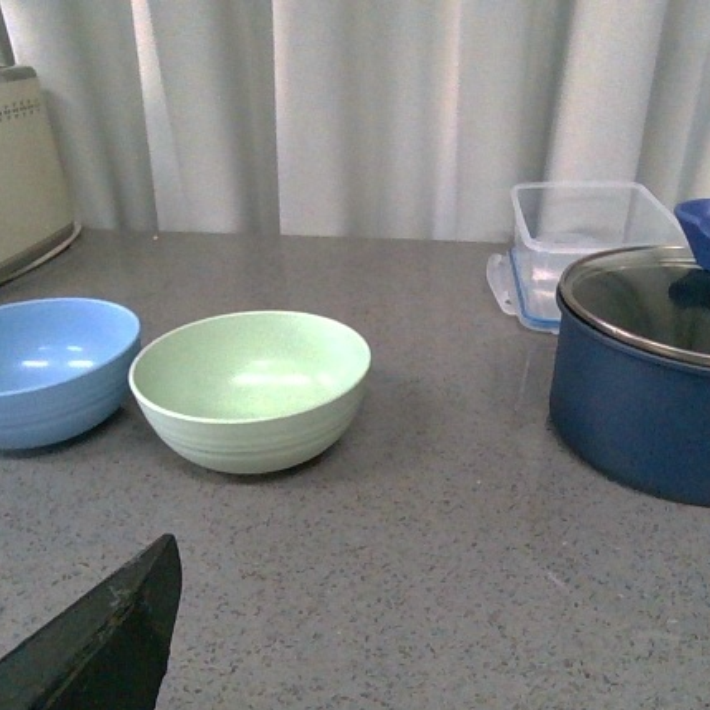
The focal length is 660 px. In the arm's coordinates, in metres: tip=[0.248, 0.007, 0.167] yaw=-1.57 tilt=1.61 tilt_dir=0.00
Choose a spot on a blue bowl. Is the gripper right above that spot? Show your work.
Blue bowl: pixel (17, 369)
Spot straight below the gripper: below the image
Offset right in the image ≈ -0.261 m
Offset up in the image ≈ 0.324 m
Image right, in the arm's axes = (cos(yaw), sin(yaw)) = (cos(-1.57), sin(-1.57)) = (0.001, -1.000)
Image up, in the arm's axes = (-sin(yaw), cos(yaw)) = (1.000, 0.001)
Move = offset right × image right + offset up × image up = -0.261 × (0.001, -1.000) + 0.324 × (1.000, 0.001) = (0.324, 0.261) m
New position = tip + move = (0.248, 0.007) + (0.324, 0.261) = (0.572, 0.268) m
Distance to move = √(0.324² + 0.261²) = 0.416 m
Lined up (within 0.02 m)? 0.416 ≥ 0.02, so no
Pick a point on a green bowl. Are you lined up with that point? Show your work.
Green bowl: pixel (249, 389)
Spot straight below the gripper: below the image
Offset right in the image ≈ -0.101 m
Offset up in the image ≈ 0.309 m
Image right, in the arm's axes = (cos(yaw), sin(yaw)) = (cos(-1.57), sin(-1.57)) = (0.001, -1.000)
Image up, in the arm's axes = (-sin(yaw), cos(yaw)) = (1.000, 0.001)
Move = offset right × image right + offset up × image up = -0.101 × (0.001, -1.000) + 0.309 × (1.000, 0.001) = (0.309, 0.101) m
New position = tip + move = (0.248, 0.007) + (0.309, 0.101) = (0.557, 0.108) m
Distance to move = √(0.309² + 0.101²) = 0.325 m
Lined up (within 0.02 m)? 0.325 ≥ 0.02, so no
